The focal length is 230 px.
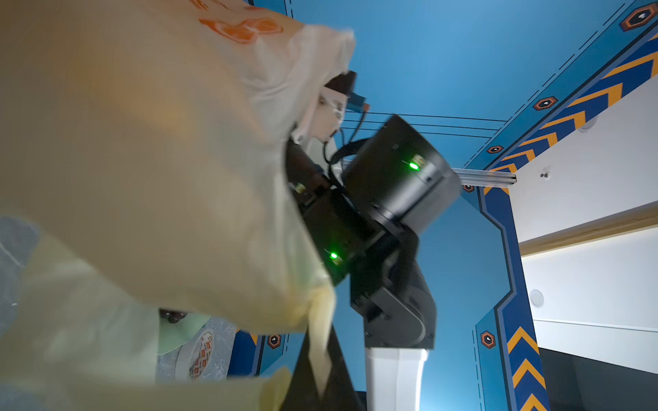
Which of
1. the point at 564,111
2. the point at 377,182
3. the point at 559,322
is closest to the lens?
the point at 377,182

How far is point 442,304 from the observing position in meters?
0.765

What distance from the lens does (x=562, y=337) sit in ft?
5.660

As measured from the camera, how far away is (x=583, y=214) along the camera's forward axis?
5.300 ft

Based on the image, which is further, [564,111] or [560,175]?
[560,175]

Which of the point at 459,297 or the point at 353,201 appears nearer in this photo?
the point at 353,201

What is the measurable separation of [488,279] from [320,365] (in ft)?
3.071

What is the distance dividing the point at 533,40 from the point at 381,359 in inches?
24.82

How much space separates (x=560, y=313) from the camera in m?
1.752

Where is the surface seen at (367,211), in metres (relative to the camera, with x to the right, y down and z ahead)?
(0.033, 0.006, 0.162)

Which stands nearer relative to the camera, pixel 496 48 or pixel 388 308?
pixel 388 308

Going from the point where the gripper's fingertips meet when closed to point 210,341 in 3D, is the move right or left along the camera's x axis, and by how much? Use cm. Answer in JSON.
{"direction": "left", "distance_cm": 24.6}

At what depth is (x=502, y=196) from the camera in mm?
883

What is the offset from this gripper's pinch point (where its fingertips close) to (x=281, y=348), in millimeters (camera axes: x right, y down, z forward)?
(-124, 391, 648)

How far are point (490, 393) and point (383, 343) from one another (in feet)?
2.591

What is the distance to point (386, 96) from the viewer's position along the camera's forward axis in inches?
24.73

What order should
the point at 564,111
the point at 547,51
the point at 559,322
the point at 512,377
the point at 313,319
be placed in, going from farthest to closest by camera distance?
the point at 559,322 > the point at 512,377 > the point at 564,111 > the point at 547,51 > the point at 313,319

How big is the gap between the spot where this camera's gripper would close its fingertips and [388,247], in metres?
0.098

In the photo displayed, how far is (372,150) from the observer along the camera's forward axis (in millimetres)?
164

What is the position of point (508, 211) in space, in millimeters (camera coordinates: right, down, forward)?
(703, 33, 861)

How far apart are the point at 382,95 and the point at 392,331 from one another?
0.594 metres

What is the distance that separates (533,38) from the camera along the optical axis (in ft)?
1.510

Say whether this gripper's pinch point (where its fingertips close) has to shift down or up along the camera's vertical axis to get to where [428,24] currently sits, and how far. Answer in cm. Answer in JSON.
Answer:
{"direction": "up", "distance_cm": 38.2}

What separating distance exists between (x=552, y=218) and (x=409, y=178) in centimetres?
246.8

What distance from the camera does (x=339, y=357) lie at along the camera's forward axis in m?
0.073

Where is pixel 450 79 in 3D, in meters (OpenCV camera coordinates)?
(0.318, -0.280, 0.561)

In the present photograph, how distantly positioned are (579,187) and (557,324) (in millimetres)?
991
